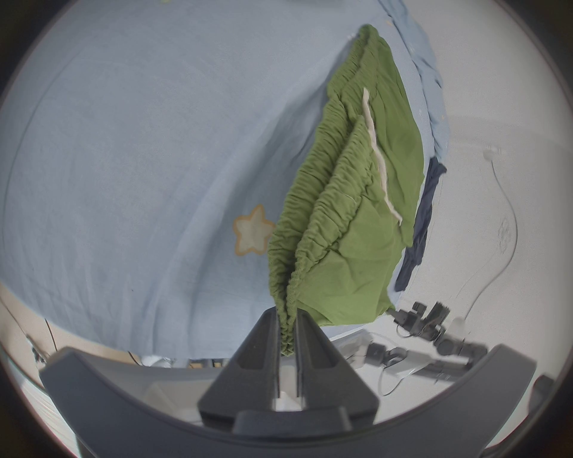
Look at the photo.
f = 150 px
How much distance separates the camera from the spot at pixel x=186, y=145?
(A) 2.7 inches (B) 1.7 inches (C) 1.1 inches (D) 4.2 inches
A
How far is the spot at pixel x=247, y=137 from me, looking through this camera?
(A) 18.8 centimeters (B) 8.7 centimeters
B
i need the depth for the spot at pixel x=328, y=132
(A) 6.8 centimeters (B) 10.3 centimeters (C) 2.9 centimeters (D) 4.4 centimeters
B
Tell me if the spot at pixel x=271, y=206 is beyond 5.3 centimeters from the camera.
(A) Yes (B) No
A
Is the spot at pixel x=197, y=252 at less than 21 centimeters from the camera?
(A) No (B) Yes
B
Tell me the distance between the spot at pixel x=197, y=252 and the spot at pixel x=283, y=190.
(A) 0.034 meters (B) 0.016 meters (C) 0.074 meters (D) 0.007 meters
C
